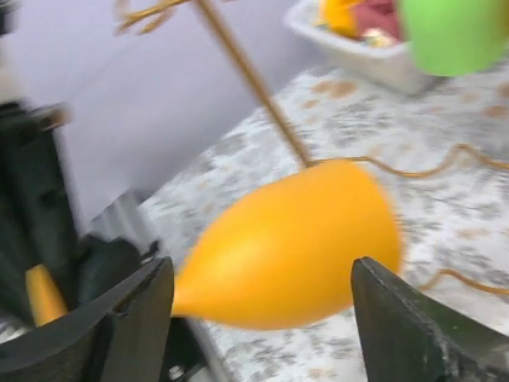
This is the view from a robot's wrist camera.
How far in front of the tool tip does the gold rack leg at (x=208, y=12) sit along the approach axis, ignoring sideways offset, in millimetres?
Estimated 225 mm.
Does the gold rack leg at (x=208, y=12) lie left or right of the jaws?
Left, as far as I can tell.
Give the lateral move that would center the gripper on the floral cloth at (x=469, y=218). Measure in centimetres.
Probably 20.8 cm to the right.
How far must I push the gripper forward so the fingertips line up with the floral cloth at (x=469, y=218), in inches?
Close to 8.7 in.
